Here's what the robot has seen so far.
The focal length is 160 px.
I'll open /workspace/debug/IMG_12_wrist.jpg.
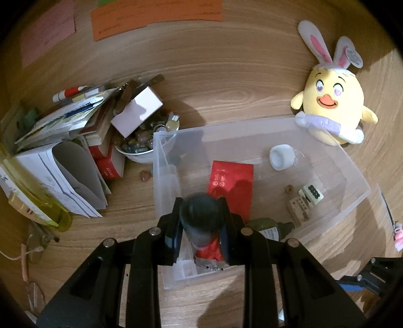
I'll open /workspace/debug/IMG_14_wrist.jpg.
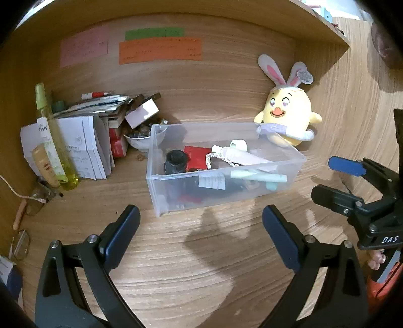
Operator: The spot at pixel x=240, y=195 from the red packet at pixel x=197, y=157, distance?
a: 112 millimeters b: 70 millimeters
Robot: a
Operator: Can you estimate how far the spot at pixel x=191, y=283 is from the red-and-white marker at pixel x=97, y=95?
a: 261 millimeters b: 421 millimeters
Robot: b
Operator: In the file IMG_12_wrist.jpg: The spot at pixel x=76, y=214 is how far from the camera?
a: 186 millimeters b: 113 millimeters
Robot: a
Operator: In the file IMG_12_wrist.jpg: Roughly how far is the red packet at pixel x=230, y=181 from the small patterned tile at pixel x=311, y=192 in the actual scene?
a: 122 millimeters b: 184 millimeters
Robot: a
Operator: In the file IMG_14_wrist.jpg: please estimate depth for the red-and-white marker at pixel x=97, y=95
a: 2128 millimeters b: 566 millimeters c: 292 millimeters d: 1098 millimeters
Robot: c
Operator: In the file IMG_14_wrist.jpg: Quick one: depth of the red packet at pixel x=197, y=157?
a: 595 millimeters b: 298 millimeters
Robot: b
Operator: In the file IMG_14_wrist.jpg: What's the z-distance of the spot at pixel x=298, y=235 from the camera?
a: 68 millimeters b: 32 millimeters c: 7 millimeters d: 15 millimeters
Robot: a
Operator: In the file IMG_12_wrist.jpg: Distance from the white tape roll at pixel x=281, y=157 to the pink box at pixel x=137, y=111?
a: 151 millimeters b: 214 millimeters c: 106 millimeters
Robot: b
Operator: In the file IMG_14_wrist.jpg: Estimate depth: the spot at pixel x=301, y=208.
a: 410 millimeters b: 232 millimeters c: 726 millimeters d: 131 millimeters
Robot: b
